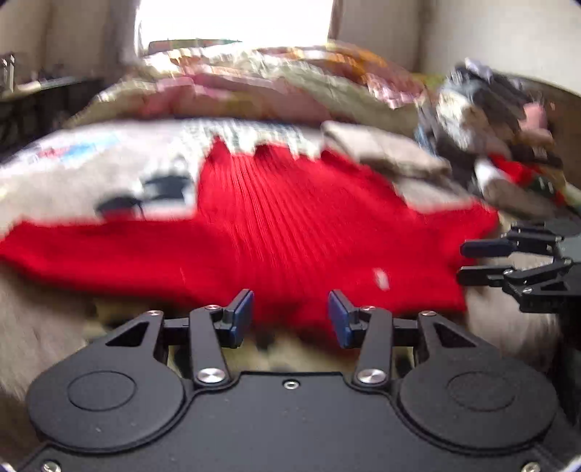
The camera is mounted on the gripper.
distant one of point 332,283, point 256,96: point 256,96
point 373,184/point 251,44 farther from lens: point 251,44
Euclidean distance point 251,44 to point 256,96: 525 mm
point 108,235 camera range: 197 mm
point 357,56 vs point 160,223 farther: point 357,56
